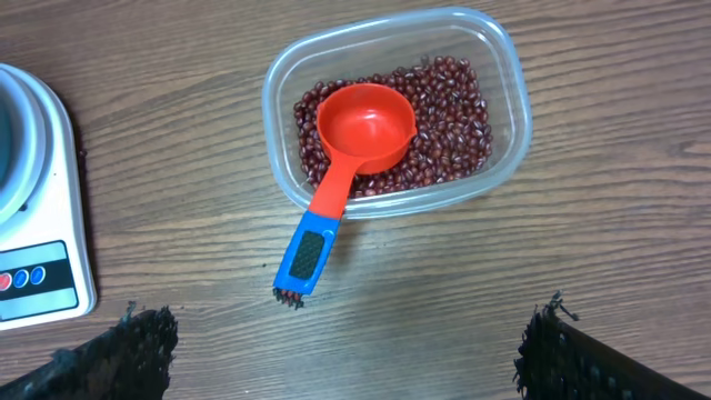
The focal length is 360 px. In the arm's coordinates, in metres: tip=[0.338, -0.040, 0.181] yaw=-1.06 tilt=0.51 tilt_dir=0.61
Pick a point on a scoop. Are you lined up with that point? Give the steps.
Scoop: at (367, 128)
Going straight down, the gripper lands at: (367, 261)
Gap right in the image ~ 0.000 m
Gap up in the image ~ 0.098 m
Image right, in the arm's axes = (cos(yaw), sin(yaw)) = (cos(-1.06), sin(-1.06)) = (0.489, -0.872)
Image up, in the arm's axes = (-sin(yaw), cos(yaw)) = (0.872, 0.489)
Move = gap right * image right + gap up * image up = 0.000 * (0.489, -0.872) + 0.098 * (0.872, 0.489) = (0.085, 0.048) m
Target = tip + move = (0.338, -0.040) + (0.085, 0.048) = (0.423, 0.008) m
Length of the move = sqrt(0.085**2 + 0.048**2) = 0.098 m
Lined up (within 0.02 m)? 0.098 >= 0.02, so no
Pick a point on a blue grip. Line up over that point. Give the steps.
Blue grip: at (317, 229)
Going straight down, the gripper lands at: (367, 261)
Gap right in the image ~ -0.026 m
Gap up in the image ~ 0.025 m
Image right, in the arm's axes = (cos(yaw), sin(yaw)) = (cos(-1.06), sin(-1.06)) = (0.489, -0.872)
Image up, in the arm's axes = (-sin(yaw), cos(yaw)) = (0.872, 0.489)
Move = gap right * image right + gap up * image up = -0.026 * (0.489, -0.872) + 0.025 * (0.872, 0.489) = (0.009, 0.035) m
Target = tip + move = (0.338, -0.040) + (0.009, 0.035) = (0.347, -0.005) m
Length of the move = sqrt(0.009**2 + 0.035**2) = 0.036 m
Already lined up (within 0.02 m)? 0.036 >= 0.02, so no
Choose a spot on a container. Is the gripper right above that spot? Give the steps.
Container: at (367, 48)
Going straight down, the gripper lands at: (367, 261)
Gap right in the image ~ 0.001 m
Gap up in the image ~ 0.144 m
Image right, in the arm's axes = (cos(yaw), sin(yaw)) = (cos(-1.06), sin(-1.06)) = (0.489, -0.872)
Image up, in the arm's axes = (-sin(yaw), cos(yaw)) = (0.872, 0.489)
Move = gap right * image right + gap up * image up = 0.001 * (0.489, -0.872) + 0.144 * (0.872, 0.489) = (0.126, 0.070) m
Target = tip + move = (0.338, -0.040) + (0.126, 0.070) = (0.464, 0.030) m
Length of the move = sqrt(0.126**2 + 0.070**2) = 0.144 m
Lined up (within 0.02 m)? 0.144 >= 0.02, so no
